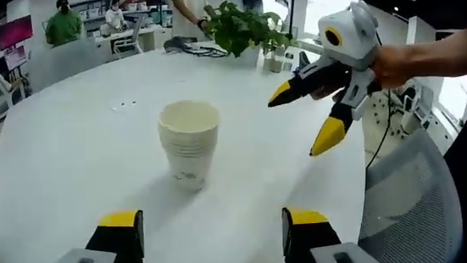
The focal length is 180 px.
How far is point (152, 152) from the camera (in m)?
0.316
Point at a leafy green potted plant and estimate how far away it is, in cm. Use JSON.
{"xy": [238, 30], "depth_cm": 65.7}
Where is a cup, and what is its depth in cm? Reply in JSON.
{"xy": [187, 121], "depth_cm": 22.1}
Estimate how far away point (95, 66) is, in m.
0.798
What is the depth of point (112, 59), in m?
2.167
